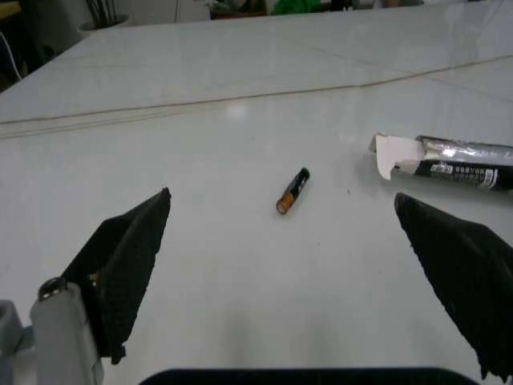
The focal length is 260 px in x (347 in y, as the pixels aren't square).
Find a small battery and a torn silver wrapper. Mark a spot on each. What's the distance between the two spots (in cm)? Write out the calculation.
Small battery: at (293, 191), depth ≈ 19.6 cm
Torn silver wrapper: at (448, 163), depth ≈ 18.8 cm
Gap in the image plane ≈ 11.3 cm
Depth gap = 19.6 - 18.8 = 0.8 cm
Straight-line distance = √(gap in the image plane² + depth gap²) = √(11.3² + 0.8²) = 11.3 cm
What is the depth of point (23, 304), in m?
0.166
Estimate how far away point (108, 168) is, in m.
0.253
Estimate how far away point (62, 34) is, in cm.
220.8
